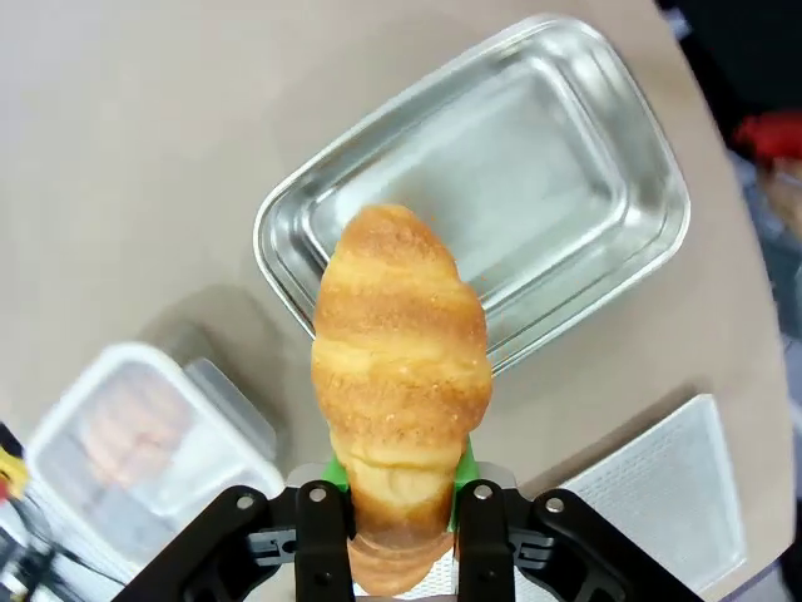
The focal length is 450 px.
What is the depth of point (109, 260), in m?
0.246
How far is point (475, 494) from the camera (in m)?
0.103
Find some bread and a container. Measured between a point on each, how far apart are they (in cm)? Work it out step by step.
Bread: pixel (401, 364), depth ≈ 10.4 cm
Container: pixel (139, 452), depth ≈ 25.3 cm
Gap across the image ≈ 19.0 cm
Depth gap = 25.3 − 10.4 = 14.9 cm
Distance = √(gap across the image² + depth gap²) = √(19.0² + 14.9²) = 24.1 cm
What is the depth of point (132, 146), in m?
0.222
